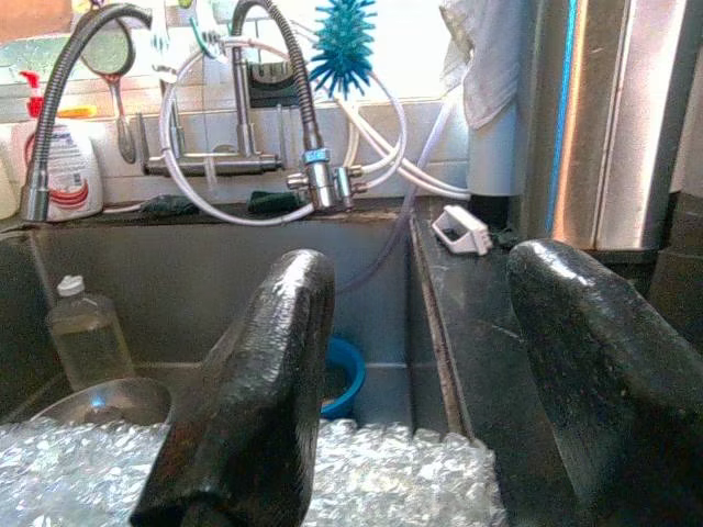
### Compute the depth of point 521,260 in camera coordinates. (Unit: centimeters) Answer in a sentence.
The estimated depth of point 521,260 from the camera is 9.2 centimeters.

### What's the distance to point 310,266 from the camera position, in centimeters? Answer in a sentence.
In this image, the depth of point 310,266 is roughly 8.5 centimeters.

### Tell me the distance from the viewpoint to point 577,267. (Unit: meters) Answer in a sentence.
From the lens, point 577,267 is about 0.078 meters away.

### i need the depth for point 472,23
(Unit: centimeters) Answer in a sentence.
The depth of point 472,23 is 41.1 centimeters.

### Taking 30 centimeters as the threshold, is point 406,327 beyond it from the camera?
yes

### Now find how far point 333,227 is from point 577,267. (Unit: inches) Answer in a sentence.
From point 577,267 to point 333,227 it is 18.8 inches.

